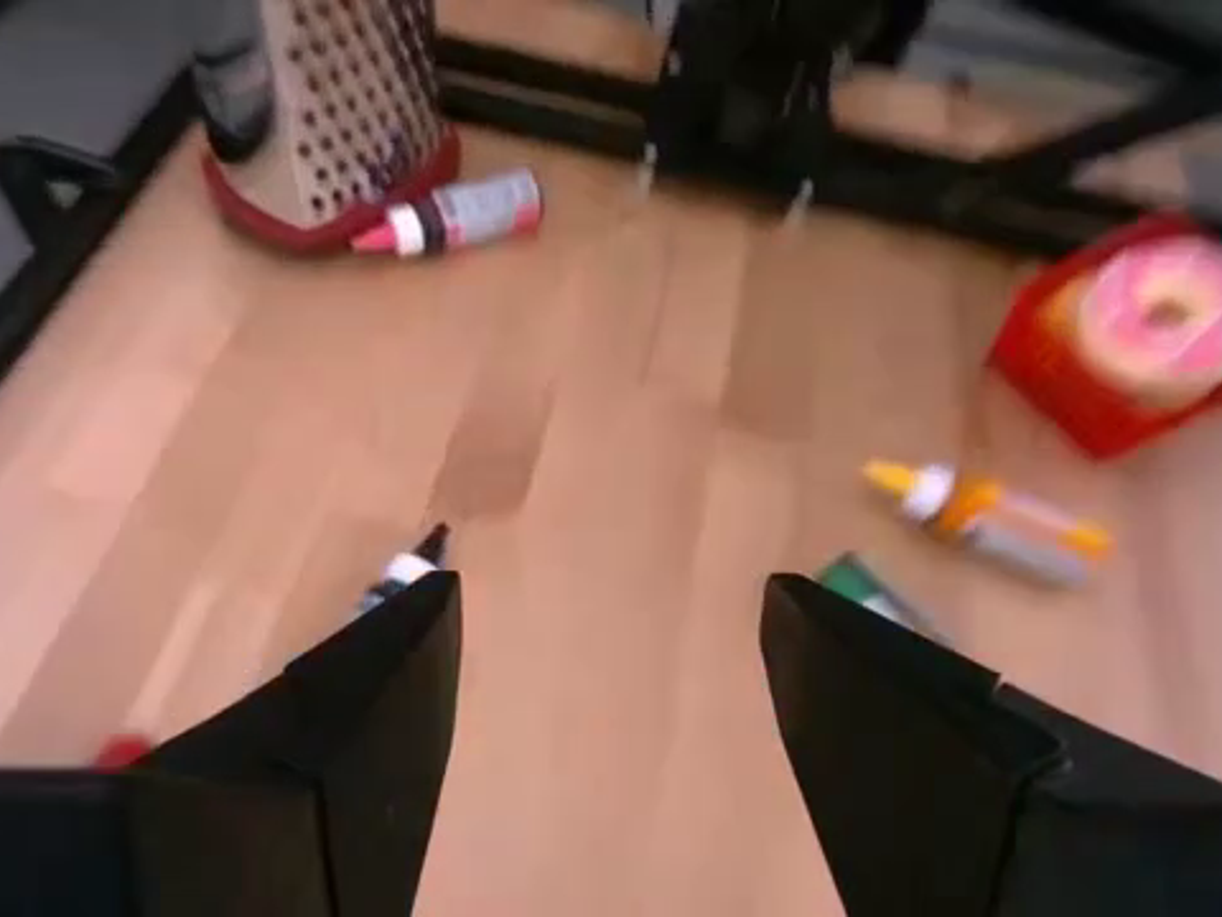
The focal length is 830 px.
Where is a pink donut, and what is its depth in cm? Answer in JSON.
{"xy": [1179, 304], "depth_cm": 42.3}
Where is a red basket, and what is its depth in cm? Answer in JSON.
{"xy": [1101, 416], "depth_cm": 45.4}
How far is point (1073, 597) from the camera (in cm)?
43.1
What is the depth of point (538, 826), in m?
0.350
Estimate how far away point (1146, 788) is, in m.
0.056
